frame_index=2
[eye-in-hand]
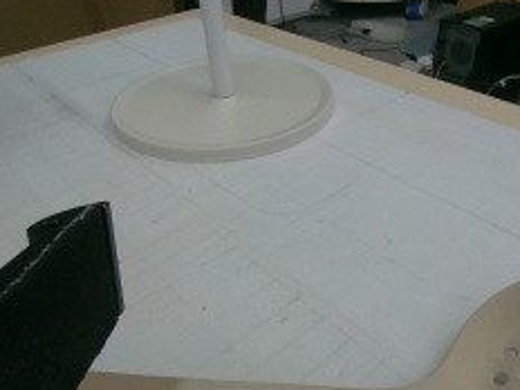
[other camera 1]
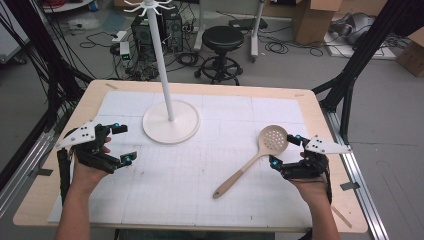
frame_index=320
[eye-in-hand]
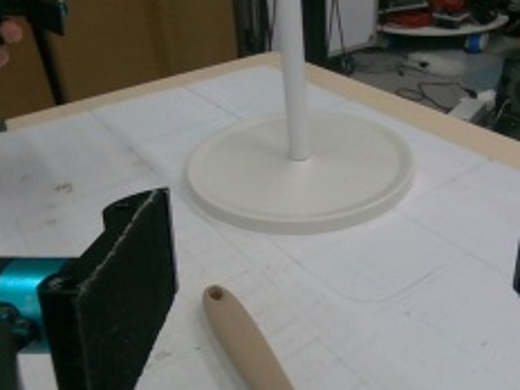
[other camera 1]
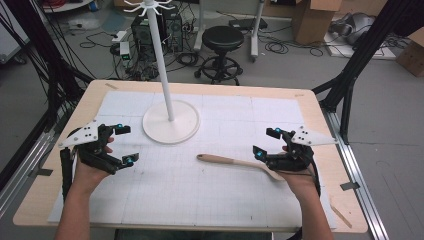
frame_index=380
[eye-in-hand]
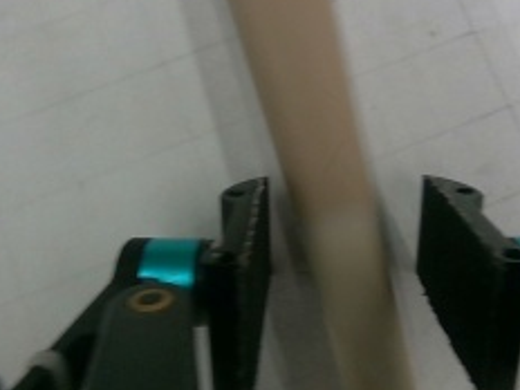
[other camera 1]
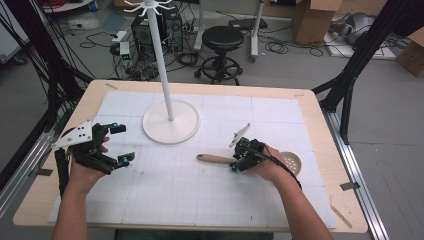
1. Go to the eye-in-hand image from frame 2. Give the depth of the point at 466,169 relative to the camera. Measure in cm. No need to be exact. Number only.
36
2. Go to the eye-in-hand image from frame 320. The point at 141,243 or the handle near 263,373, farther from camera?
handle near 263,373
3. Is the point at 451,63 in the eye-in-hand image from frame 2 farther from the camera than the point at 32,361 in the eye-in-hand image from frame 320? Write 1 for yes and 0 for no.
1
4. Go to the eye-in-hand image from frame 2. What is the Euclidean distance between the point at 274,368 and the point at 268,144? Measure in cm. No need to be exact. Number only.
20
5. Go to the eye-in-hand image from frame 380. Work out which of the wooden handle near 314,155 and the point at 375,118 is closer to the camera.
wooden handle near 314,155
